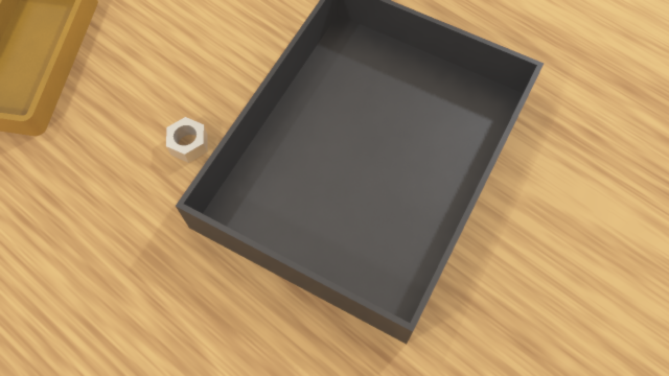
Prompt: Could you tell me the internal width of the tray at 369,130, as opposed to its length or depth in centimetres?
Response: 11.6 centimetres.

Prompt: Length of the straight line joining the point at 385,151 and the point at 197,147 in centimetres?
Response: 9.8 centimetres.

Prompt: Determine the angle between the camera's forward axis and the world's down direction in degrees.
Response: 24°.

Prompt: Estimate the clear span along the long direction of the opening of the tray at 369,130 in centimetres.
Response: 14.9 centimetres.

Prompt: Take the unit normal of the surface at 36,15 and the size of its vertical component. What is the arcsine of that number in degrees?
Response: 90°.

